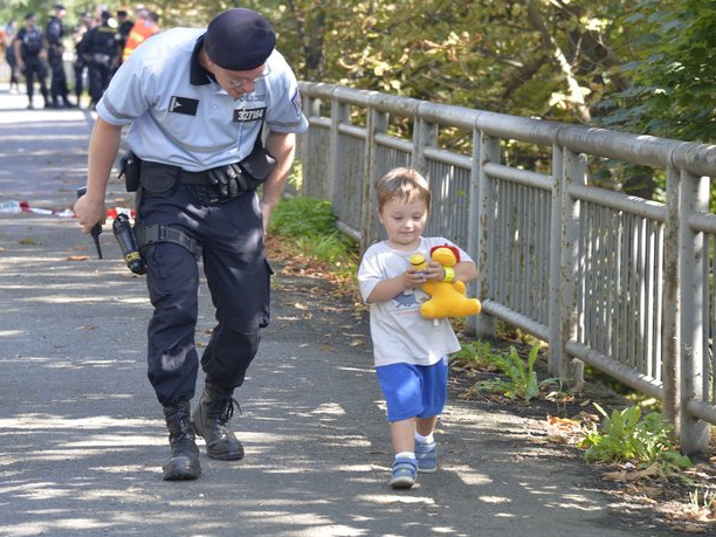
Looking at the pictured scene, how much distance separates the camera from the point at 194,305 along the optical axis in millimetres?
6065

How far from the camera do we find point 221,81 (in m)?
5.88

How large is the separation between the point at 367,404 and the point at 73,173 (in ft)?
42.3

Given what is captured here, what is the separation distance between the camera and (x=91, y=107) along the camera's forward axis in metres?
34.0

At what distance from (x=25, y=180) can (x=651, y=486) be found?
13693 mm

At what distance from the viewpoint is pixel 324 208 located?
12968 mm

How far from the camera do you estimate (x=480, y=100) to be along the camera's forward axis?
13733 mm

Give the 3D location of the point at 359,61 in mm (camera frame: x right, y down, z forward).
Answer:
(15, -1697, 14374)

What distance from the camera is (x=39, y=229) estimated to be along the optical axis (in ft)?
44.6

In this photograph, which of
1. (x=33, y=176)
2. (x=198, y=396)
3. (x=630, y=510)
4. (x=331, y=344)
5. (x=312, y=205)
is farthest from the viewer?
(x=33, y=176)

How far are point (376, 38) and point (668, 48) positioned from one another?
698cm

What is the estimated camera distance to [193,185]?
19.9ft

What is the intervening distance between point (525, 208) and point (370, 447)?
214 centimetres

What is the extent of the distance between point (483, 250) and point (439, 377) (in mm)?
2879

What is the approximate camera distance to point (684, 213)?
637 cm

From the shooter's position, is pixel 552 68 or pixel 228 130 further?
pixel 552 68

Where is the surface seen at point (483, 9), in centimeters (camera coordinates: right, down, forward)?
(99, -203, 1378)

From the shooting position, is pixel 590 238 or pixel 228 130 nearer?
pixel 228 130

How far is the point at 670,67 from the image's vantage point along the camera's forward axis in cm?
796

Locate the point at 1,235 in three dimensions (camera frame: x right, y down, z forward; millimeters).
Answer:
(-2677, -246, 13137)

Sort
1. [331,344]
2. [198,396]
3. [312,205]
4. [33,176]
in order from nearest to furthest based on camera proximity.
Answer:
1. [198,396]
2. [331,344]
3. [312,205]
4. [33,176]

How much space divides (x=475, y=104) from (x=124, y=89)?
26.5 ft

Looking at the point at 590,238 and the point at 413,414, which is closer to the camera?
the point at 413,414
